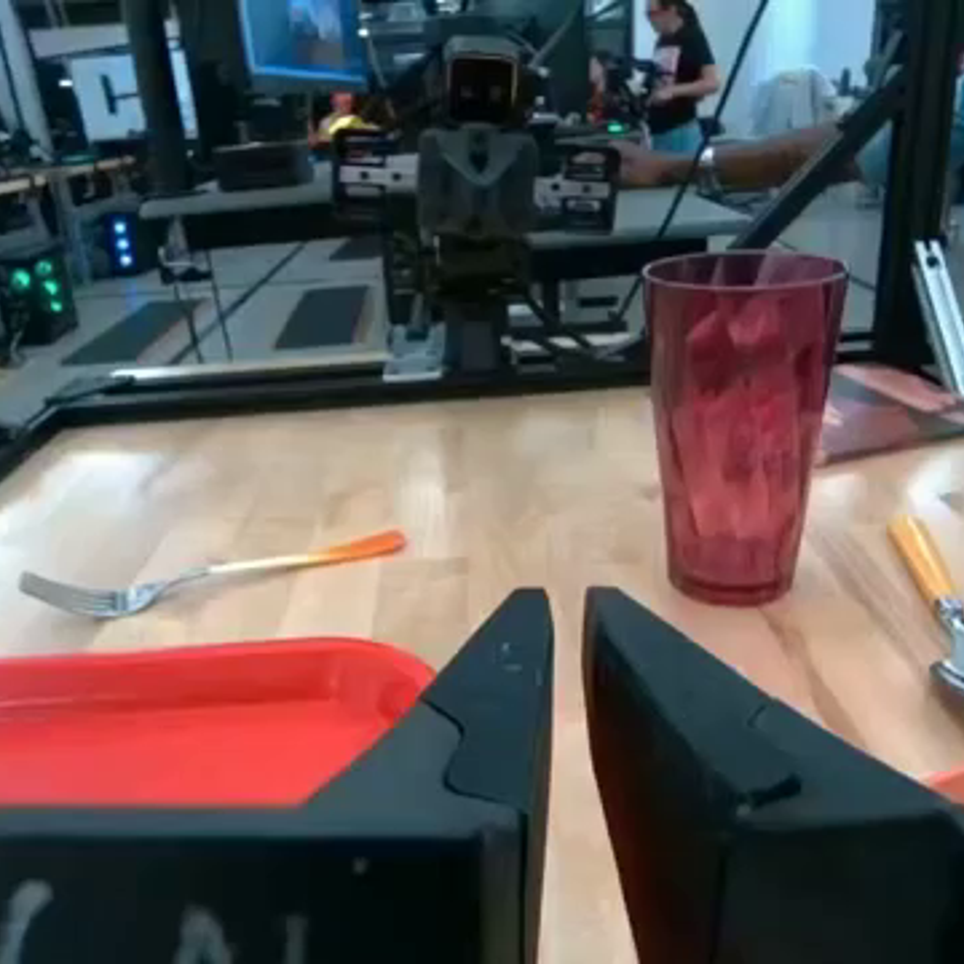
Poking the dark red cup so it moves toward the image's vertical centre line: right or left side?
Right
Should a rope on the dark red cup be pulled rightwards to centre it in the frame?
No
